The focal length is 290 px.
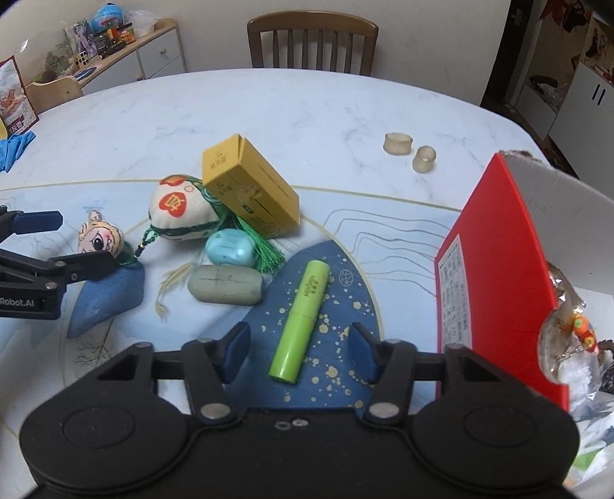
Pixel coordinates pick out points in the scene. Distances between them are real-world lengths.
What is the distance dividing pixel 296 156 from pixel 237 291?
0.162 m

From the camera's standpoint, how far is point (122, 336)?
0.579 feet

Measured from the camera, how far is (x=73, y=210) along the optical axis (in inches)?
9.71

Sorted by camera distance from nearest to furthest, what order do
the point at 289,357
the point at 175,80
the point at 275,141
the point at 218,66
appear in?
the point at 289,357 < the point at 275,141 < the point at 175,80 < the point at 218,66

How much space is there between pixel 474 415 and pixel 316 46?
3.757ft

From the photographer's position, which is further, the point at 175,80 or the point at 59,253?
the point at 175,80

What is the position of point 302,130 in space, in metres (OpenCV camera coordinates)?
(0.001, -0.151, 0.304)

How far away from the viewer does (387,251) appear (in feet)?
0.713

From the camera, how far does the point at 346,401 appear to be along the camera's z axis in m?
0.159

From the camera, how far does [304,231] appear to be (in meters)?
0.227

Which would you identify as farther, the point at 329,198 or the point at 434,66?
the point at 434,66

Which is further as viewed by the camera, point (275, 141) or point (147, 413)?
point (275, 141)

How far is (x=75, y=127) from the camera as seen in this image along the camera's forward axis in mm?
364

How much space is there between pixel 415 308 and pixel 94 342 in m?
0.244

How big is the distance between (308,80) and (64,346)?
1.522 ft

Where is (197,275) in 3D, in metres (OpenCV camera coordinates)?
(-0.072, 0.009, 0.187)

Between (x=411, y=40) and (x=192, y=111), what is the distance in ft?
3.124

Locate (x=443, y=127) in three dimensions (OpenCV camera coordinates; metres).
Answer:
(0.191, -0.183, 0.323)

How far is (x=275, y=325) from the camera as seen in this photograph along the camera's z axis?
0.186 meters

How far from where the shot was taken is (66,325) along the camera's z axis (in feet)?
0.580

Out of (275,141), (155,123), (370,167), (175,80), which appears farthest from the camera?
(175,80)

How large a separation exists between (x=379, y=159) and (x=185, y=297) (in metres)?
0.227

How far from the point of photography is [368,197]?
0.248m
